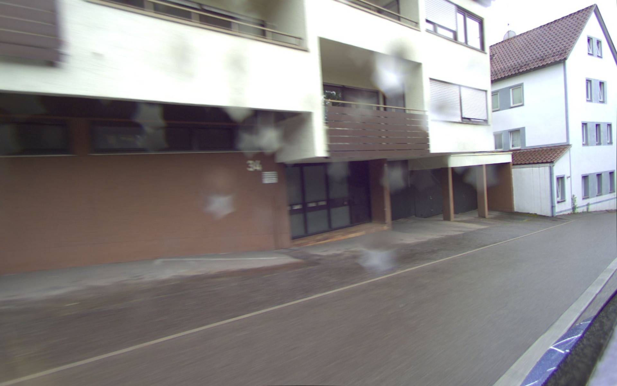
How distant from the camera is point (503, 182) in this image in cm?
1829

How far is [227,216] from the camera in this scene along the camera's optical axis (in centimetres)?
767

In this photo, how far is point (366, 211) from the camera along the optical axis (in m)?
11.6

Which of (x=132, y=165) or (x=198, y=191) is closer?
(x=132, y=165)

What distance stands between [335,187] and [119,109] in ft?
21.7

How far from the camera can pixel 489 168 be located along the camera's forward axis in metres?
18.9

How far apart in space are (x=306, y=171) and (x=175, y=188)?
13.8 ft

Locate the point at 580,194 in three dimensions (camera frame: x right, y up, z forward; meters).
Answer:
(15.39, -0.25, 17.77)

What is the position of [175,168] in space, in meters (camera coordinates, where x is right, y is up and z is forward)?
(-2.83, 0.44, 7.00)

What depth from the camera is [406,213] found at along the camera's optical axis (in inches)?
595

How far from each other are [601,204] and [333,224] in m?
18.9

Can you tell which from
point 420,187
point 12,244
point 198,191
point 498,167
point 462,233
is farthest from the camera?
point 498,167

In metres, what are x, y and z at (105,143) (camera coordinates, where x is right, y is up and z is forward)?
(-4.01, 0.88, 6.41)

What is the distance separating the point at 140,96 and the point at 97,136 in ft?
6.41

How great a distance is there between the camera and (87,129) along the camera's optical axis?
19.9 ft

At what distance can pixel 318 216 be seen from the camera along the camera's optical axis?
10219 mm

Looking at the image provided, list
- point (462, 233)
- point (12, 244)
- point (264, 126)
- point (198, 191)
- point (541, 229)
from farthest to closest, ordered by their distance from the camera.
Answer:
point (541, 229), point (462, 233), point (264, 126), point (198, 191), point (12, 244)

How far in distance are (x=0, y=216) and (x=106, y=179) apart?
1.63 meters

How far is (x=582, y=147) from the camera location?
17908mm

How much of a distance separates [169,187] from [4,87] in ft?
10.6

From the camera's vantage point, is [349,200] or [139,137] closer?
[139,137]

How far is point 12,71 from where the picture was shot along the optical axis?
162 inches

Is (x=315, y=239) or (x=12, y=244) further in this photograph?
(x=315, y=239)
